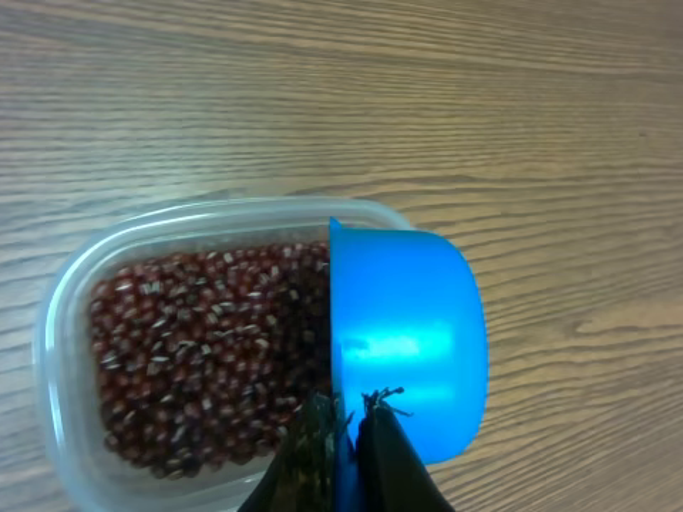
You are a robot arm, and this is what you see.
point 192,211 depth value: 0.17 meters
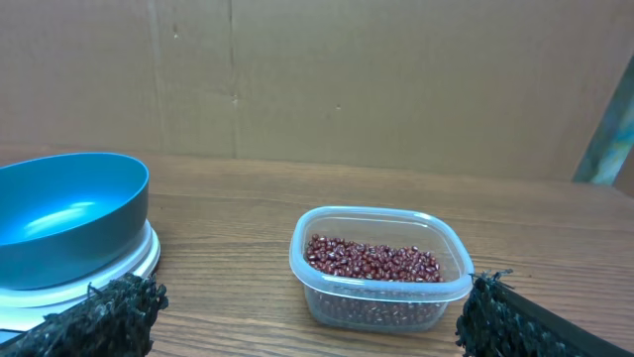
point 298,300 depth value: 0.32 meters
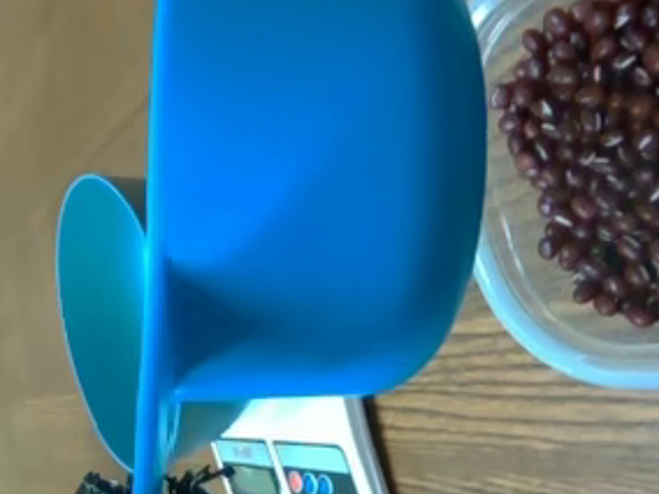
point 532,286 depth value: 0.23 meters
